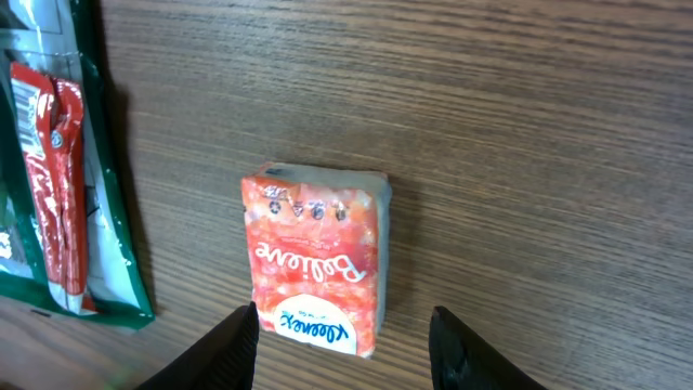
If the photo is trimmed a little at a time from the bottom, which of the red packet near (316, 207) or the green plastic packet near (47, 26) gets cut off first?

The red packet

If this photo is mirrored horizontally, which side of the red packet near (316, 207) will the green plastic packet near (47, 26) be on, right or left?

Right

